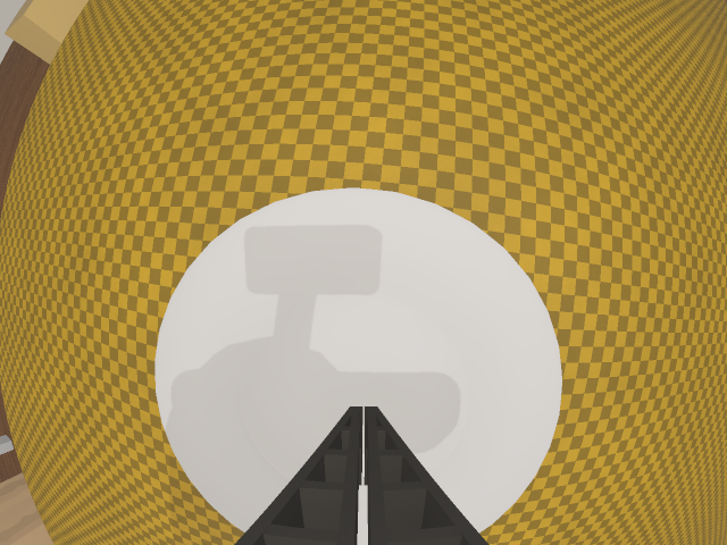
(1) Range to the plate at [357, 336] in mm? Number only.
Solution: 147
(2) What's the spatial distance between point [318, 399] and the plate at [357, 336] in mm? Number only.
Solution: 38
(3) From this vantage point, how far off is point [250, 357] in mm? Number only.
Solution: 150
